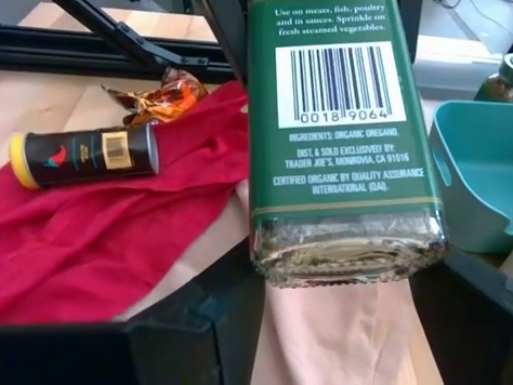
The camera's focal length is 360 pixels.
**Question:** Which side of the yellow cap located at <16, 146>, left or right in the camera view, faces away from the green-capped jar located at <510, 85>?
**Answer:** left

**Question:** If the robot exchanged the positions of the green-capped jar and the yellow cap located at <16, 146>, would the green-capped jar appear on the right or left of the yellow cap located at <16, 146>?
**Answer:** left

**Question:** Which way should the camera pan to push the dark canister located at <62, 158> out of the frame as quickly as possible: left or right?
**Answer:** right

